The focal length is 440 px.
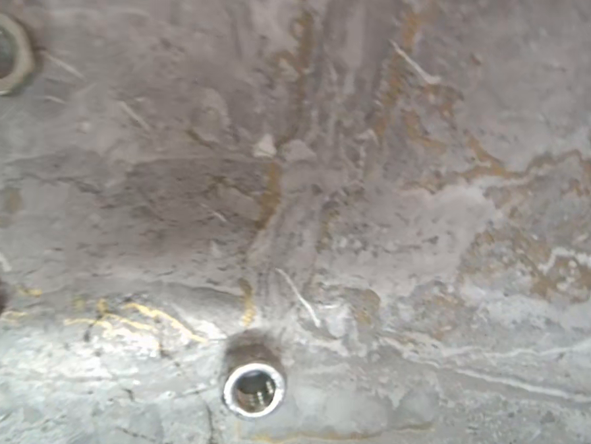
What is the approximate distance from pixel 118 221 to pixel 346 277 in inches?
2.73

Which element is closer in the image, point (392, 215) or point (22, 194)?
point (22, 194)

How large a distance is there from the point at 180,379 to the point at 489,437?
115 millimetres

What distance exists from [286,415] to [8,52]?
0.128m

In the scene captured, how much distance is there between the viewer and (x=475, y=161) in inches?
5.51

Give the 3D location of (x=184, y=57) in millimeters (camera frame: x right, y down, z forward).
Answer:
(-29, -39, 112)

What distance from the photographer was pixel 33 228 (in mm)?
111

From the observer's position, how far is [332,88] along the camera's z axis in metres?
0.124

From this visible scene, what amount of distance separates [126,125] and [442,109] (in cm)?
8.8

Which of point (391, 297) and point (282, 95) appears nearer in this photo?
point (282, 95)

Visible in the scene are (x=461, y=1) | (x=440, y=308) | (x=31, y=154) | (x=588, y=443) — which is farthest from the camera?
(x=588, y=443)

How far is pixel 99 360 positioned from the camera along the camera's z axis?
0.409 ft

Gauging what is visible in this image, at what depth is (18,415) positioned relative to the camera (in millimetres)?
122

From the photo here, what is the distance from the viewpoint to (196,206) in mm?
121

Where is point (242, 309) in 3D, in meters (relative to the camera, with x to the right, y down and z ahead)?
(-0.017, 0.025, 0.133)

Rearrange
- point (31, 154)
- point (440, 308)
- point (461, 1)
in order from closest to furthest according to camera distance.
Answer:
point (31, 154)
point (461, 1)
point (440, 308)

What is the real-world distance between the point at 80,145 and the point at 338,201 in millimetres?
73

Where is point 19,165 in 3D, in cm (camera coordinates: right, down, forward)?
(-7.2, -1.4, 10.7)

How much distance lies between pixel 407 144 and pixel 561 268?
0.225 ft

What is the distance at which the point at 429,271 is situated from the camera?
14.6cm

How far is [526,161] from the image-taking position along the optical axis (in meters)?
0.144

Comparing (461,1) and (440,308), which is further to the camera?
(440,308)

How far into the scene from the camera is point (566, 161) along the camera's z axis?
148 millimetres
